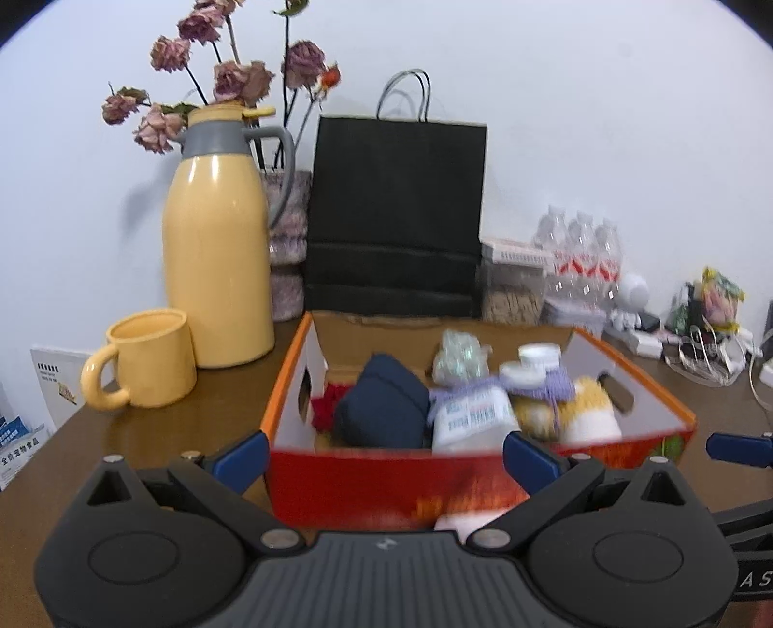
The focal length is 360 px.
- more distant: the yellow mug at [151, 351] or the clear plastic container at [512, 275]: clear plastic container
